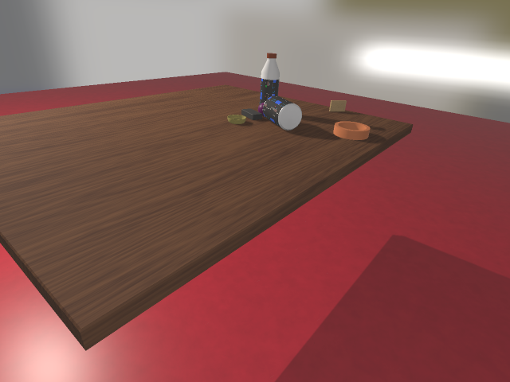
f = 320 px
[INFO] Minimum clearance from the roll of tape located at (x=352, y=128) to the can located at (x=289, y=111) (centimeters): 9.2 cm
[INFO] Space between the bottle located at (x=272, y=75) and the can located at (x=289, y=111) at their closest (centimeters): 6.3 cm
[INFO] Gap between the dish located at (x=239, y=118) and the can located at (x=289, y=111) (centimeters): 5.4 cm
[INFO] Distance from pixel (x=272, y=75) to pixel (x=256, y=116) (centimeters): 14.1 cm
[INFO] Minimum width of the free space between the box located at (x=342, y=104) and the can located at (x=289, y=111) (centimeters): 21.9 cm
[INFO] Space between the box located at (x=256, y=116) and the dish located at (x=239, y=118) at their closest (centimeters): 2.7 cm
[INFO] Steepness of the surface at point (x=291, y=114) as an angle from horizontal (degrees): 90°
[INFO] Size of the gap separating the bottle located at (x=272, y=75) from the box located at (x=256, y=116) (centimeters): 3.5 cm
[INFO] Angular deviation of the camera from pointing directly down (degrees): 62°
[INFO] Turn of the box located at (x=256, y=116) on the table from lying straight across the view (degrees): 59°
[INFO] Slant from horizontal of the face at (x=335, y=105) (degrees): 89°
